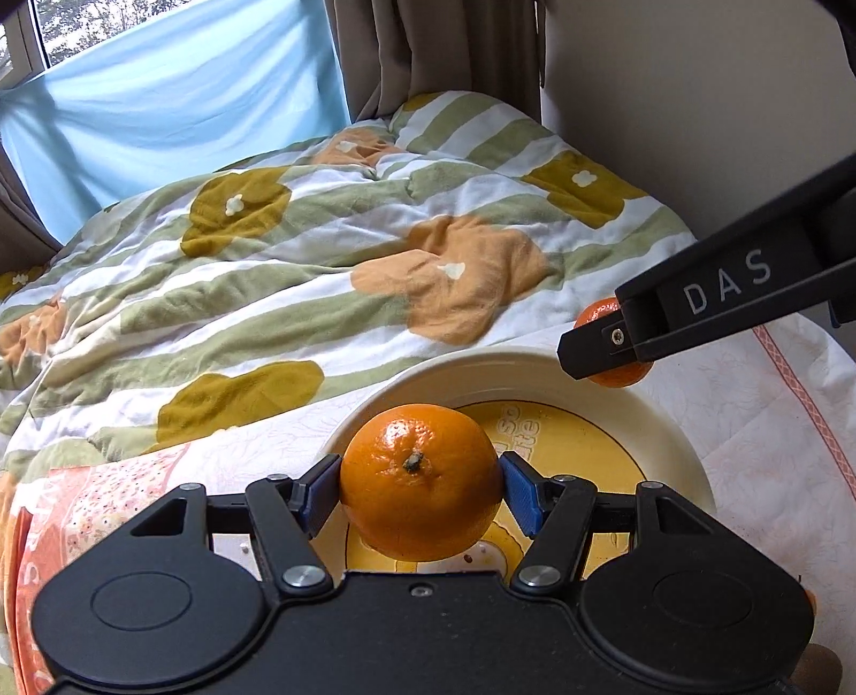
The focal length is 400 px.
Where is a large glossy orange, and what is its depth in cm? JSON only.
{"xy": [420, 482], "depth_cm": 12.0}
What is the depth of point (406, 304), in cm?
53.1
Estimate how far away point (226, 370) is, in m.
0.514
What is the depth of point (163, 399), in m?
0.502
